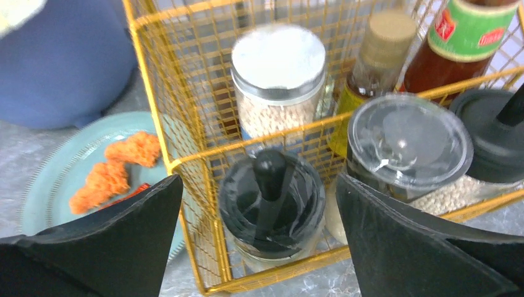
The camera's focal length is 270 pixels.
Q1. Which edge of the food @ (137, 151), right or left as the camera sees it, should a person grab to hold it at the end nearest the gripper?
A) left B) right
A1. B)

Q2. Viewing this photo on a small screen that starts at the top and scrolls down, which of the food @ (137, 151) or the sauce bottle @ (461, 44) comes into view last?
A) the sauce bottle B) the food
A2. B)

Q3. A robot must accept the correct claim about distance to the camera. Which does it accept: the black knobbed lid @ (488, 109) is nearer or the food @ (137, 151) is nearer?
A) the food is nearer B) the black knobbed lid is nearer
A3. B)

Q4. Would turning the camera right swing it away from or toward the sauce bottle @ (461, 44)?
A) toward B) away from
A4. A)

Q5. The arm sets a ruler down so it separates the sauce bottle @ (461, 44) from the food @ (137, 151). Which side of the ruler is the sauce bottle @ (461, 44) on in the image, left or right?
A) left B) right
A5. B)

